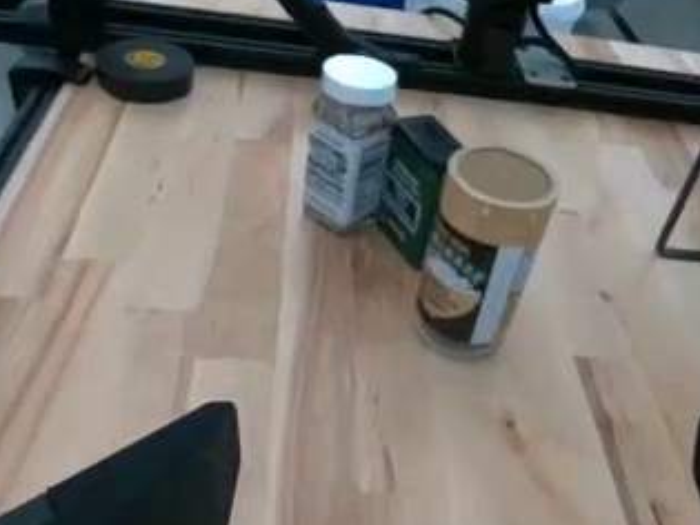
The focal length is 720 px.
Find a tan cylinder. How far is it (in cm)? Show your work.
Position in the image: (501, 187)
Endpoints: (459, 353), (509, 153)
Size in the image = sqrt((509 - 459)^2 + (353 - 153)^2) = 206 px
Physical size ≈ 11.5 cm
Distance = focal length * physical size / size in the image = 720 * 11.5 / 206 = 40.2 cm
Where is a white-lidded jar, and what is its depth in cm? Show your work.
Position in the image: (352, 110)
Endpoints: (337, 229), (362, 57)
Size in the image = sqrt((362 - 337)^2 + (229 - 57)^2) = 174 px
Physical size ≈ 11.0 cm
Distance = focal length * physical size / size in the image = 720 * 11.0 / 174 = 45.5 cm
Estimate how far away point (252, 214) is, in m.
0.494
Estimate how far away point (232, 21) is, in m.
0.671
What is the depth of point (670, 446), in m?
0.403
